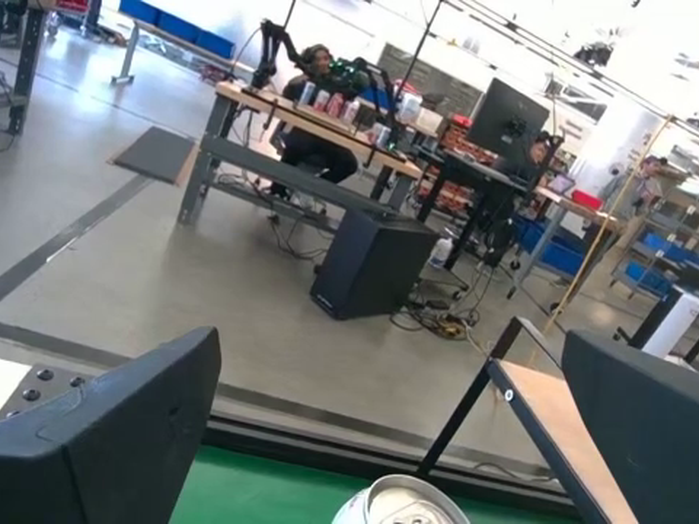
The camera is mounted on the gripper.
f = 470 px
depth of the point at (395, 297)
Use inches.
108.9 in
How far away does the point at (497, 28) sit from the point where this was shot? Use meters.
4.543 m
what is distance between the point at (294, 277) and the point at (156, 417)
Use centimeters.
278.9 cm
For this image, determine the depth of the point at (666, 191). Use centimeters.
466.9 cm
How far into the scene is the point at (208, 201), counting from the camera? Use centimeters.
337.7 cm
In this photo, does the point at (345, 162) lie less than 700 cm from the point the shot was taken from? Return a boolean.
True
